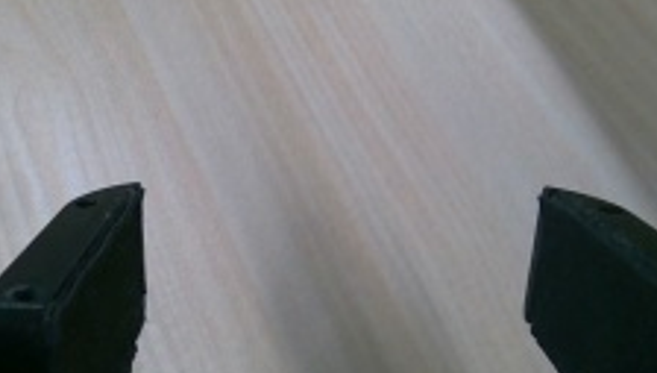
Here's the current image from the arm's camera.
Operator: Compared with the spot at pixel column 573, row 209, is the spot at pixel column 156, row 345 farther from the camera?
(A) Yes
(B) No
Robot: (A)
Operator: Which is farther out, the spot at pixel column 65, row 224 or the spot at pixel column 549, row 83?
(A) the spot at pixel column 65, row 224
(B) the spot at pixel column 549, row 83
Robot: (B)
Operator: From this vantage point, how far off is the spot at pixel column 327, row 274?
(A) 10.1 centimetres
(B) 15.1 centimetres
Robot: (B)
